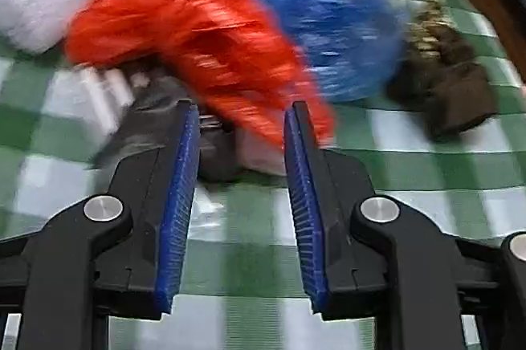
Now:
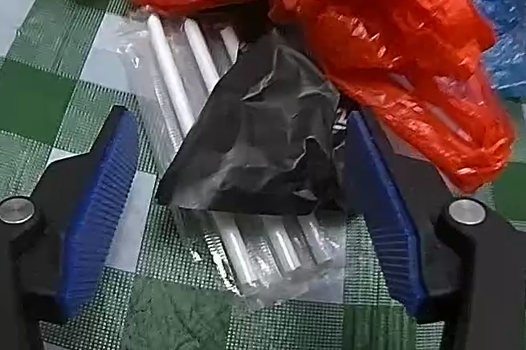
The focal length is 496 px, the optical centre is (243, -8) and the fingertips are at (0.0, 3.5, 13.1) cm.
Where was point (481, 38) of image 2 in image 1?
[294, 59]
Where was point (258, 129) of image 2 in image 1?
[145, 128]
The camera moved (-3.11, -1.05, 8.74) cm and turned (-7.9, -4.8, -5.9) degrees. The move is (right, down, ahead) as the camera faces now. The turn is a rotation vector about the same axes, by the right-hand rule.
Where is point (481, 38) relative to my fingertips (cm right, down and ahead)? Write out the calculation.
Same point in image 1: (294, 59)
Lens distortion: too large to triangulate
Depth by eye ≈ 13.5 cm
Right of the camera ≈ 7.1 cm
Down from the camera ≈ 1.4 cm
Offset = (right, down, depth) − fingertips = (7.1, 1.4, 13.5) − (0.0, 3.5, 13.1) = (7.1, -2.1, 0.4) cm
Is that point where the fingertips would close? no
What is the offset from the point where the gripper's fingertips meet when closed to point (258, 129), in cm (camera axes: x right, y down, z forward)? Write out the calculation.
Same point in image 1: (145, 128)
Lens distortion: small
Without the rotation = (145, 128) rotated by (7.9, 4.8, 5.9) degrees = (180, 47)
Shift in y = 47 − 129 = -82 px
Pixels from centre = 47 − (-8) = 55 px
Depth = (focal length × move down − pixels from centre × move ahead) / shift = (496 × (-1.05) − 55 × 8.74) / (-82) = (-520.8 − 480.7) / (-82) = -1001.5 / (-82) = 12.2 cm
Right of the camera = (x − centre x) × depth / focal length = (258 − 243) × 12.2 / 496 = 0.4 cm
Down from the camera = (y − centre y) × depth / focal length = (129 − (-8)) × 12.2 / 496 = 3.4 cm
Offset = (right, down, depth) − fingertips = (0.4, 3.4, 12.2) − (0.0, 3.5, 13.1) = (0.4, -0.1, -0.9) cm
Is that point where the fingertips would close? yes
